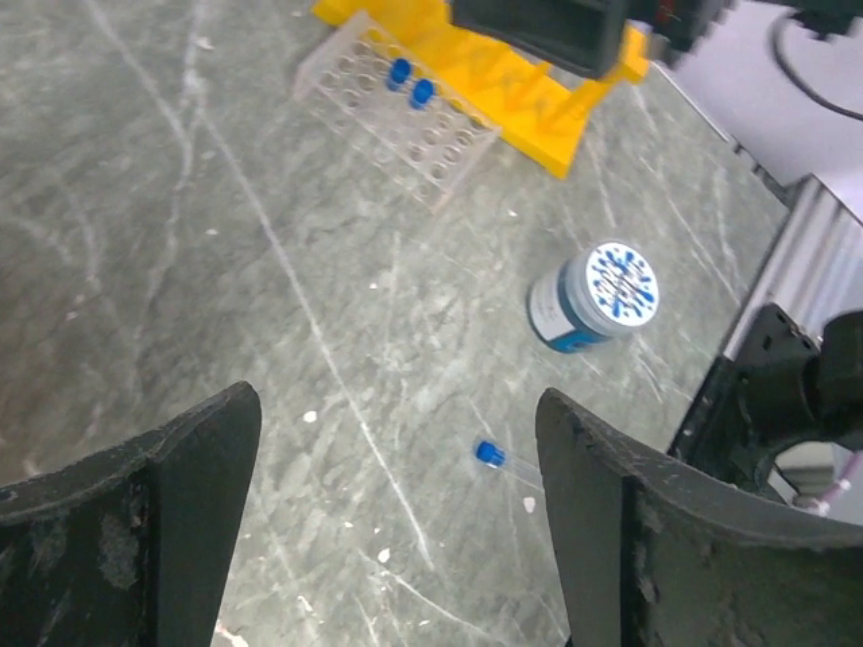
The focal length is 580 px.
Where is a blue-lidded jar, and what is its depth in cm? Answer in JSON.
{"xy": [595, 299], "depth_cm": 37.3}
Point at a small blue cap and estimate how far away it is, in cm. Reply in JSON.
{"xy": [487, 452], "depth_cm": 38.4}
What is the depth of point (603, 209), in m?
0.492
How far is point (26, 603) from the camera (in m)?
0.062
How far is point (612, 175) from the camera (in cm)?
50.8
